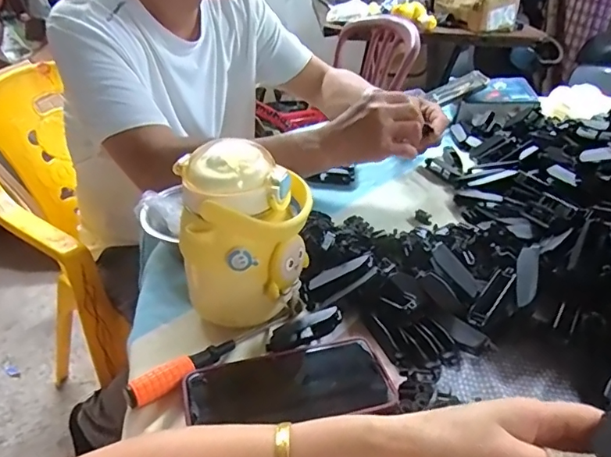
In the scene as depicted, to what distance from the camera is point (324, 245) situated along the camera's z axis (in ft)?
1.727

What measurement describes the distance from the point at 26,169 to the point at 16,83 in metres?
0.207

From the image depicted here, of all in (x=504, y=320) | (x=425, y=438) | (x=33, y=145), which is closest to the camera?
(x=425, y=438)

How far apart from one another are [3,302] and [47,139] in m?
0.828

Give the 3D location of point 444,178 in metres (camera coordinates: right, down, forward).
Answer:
(0.208, -0.074, 0.753)

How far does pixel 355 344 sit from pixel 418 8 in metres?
2.023

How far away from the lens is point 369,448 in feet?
0.872

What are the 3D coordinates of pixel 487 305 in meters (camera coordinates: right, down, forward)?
(0.169, 0.071, 0.466)

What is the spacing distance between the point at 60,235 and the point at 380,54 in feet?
4.024

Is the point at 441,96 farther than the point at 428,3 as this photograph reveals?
No

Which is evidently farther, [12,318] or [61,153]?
[12,318]

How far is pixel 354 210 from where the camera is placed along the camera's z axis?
2.151 feet

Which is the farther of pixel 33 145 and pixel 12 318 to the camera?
pixel 12 318

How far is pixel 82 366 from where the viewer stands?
1.561m

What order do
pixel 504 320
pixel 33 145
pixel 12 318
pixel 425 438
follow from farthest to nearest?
pixel 12 318
pixel 33 145
pixel 504 320
pixel 425 438

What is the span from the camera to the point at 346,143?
2.133 ft

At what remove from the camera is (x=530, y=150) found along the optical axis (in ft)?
2.311

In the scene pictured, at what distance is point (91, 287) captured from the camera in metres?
1.006

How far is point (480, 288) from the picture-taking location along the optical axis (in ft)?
1.561

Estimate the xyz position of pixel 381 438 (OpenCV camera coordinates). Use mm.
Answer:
(40, 111, 266)

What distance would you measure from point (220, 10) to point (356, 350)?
28.63 inches

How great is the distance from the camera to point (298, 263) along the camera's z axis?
443 millimetres

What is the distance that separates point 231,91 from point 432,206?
0.519 m
